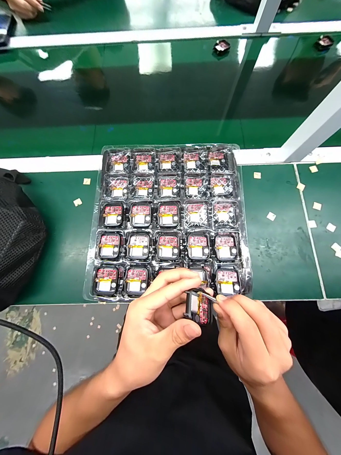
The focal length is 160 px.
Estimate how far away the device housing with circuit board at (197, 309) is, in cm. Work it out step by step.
Edges: (199, 288), (199, 325)
Real size ≈ 4.4 cm
Size in the image = 325 - 288 = 37 px
Distance = focal length × real size / size in the image = 160 × 4.4 / 37 = 19.0 cm
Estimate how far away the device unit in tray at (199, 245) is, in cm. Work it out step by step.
Edges: (198, 234), (198, 259)
Real size ≈ 4.2 cm
Size in the image = 259 - 234 = 25 px
Distance = focal length × real size / size in the image = 160 × 4.2 / 25 = 26.9 cm
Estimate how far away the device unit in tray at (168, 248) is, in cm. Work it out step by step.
Edges: (168, 234), (168, 260)
Real size ≈ 4.3 cm
Size in the image = 260 - 234 = 26 px
Distance = focal length × real size / size in the image = 160 × 4.3 / 26 = 26.5 cm
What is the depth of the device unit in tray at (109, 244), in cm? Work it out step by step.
Edges: (109, 233), (109, 259)
Real size ≈ 4.4 cm
Size in the image = 259 - 233 = 26 px
Distance = focal length × real size / size in the image = 160 × 4.4 / 26 = 27.1 cm
